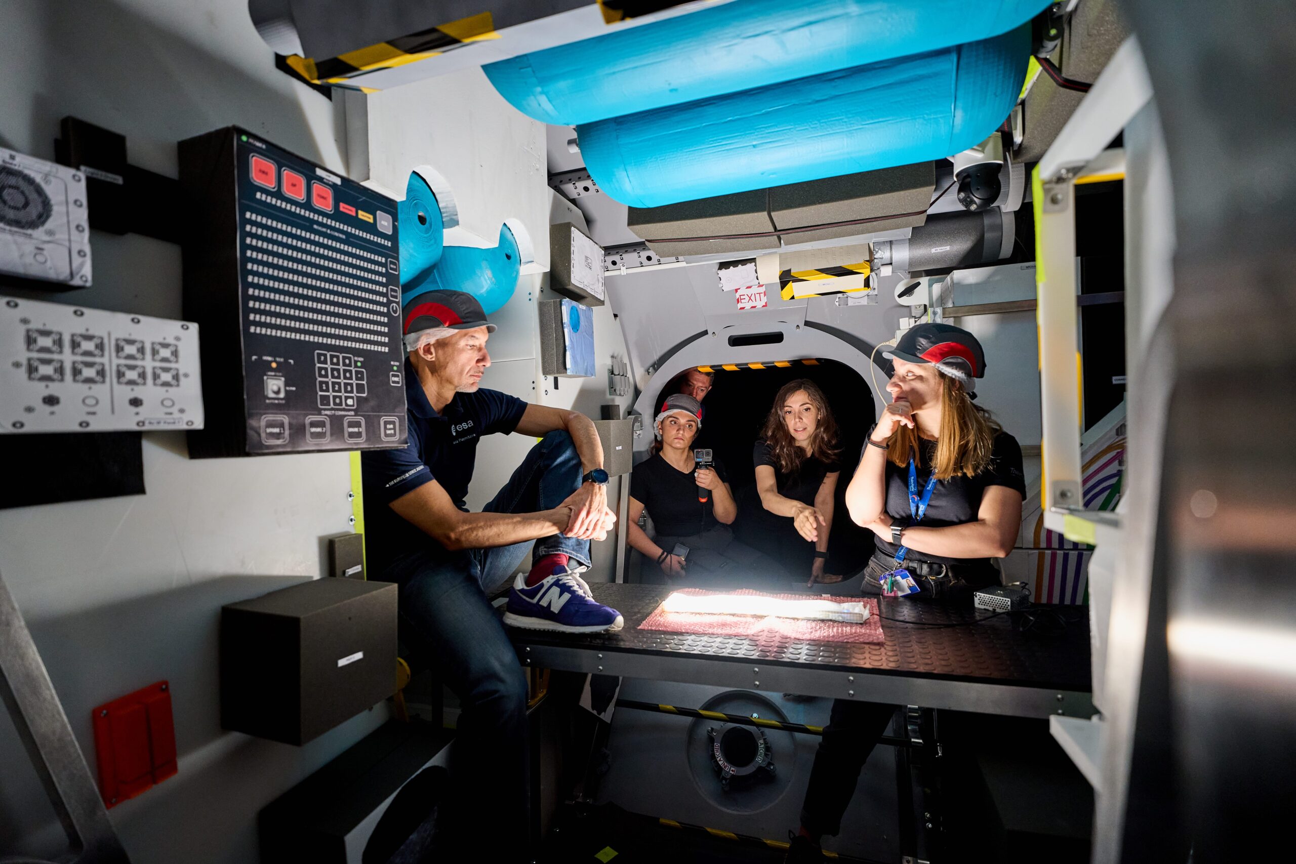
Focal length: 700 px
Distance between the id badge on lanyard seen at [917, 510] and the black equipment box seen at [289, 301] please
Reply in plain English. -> Going straight from the id badge on lanyard seen at [917, 510] to the black equipment box seen at [289, 301] covers 5.9 ft.
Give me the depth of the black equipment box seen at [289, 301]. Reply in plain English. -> The scene depth at the black equipment box seen at [289, 301] is 4.3 ft.
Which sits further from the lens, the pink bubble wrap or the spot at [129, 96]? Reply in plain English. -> Looking at the spot at [129, 96] and the pink bubble wrap, the one further back is the pink bubble wrap.
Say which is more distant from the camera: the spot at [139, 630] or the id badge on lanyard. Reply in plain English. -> Of the spot at [139, 630] and the id badge on lanyard, the more remote from the camera is the id badge on lanyard.
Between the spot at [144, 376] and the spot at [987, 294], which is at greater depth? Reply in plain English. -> Depth comparison of the spot at [144, 376] and the spot at [987, 294]: the farther is the spot at [987, 294].
